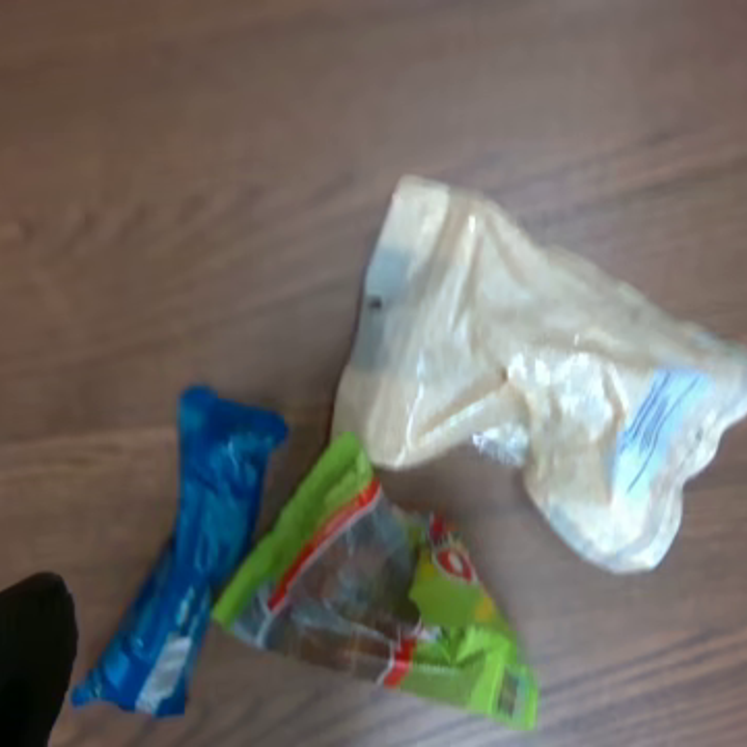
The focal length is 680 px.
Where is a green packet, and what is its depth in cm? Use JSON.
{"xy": [355, 594], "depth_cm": 31.7}
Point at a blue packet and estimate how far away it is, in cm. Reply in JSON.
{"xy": [231, 434], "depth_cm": 34.3}
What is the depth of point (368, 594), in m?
0.319
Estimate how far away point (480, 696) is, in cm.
34.8
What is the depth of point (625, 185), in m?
0.376
